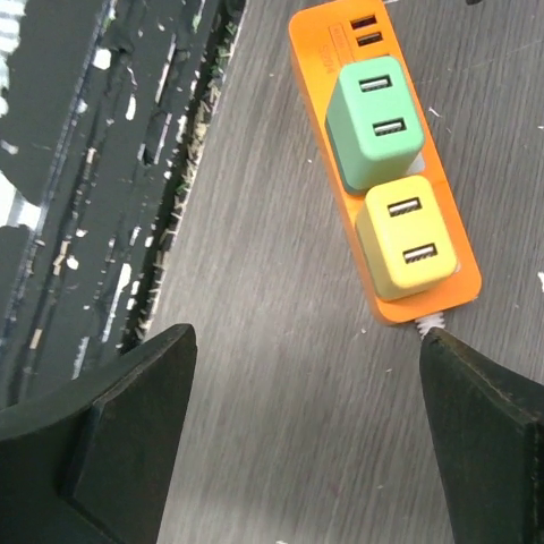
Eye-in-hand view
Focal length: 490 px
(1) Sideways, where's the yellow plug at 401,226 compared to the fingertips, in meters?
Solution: Right 0.035 m.
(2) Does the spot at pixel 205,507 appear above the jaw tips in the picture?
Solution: No.
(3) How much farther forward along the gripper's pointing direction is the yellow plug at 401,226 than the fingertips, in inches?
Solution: 1.8 in.
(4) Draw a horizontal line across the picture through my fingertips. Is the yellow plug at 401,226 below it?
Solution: No.
